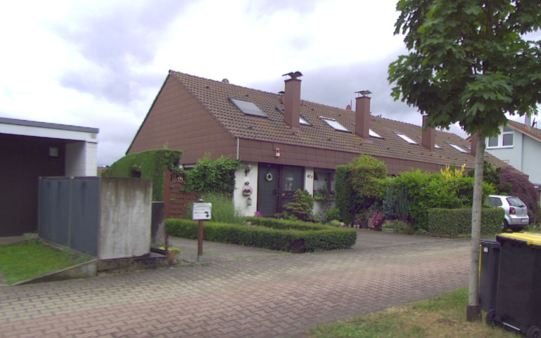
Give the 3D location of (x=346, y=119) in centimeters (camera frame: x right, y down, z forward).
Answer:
(418, -264, 2356)

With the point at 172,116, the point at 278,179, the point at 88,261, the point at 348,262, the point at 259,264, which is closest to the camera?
the point at 88,261

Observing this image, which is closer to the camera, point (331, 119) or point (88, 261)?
point (88, 261)

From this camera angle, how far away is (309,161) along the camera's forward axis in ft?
55.0

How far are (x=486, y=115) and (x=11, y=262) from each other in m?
7.42

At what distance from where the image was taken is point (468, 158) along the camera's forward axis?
85.3 ft

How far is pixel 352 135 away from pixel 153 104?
32.0ft

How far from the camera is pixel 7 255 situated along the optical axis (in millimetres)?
7860

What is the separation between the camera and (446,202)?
13.5 m

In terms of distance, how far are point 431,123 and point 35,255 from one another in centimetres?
678

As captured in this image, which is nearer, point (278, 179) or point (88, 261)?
point (88, 261)

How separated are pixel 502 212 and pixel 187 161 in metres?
12.2

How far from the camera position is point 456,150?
27040 mm

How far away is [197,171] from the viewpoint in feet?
46.7

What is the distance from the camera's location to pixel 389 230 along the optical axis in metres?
14.5

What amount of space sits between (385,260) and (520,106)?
4.38 metres

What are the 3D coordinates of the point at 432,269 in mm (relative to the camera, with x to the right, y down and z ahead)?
(2958, 1765, 7551)

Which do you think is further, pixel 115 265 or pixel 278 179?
pixel 278 179

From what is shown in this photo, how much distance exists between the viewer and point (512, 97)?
14.7ft

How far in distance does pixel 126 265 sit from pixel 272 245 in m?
3.75

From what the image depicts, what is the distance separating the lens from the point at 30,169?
1012cm

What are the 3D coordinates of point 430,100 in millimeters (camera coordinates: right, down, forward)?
(1954, -797, 5176)

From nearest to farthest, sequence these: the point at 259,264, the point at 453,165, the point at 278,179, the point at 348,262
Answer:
the point at 259,264 < the point at 348,262 < the point at 278,179 < the point at 453,165
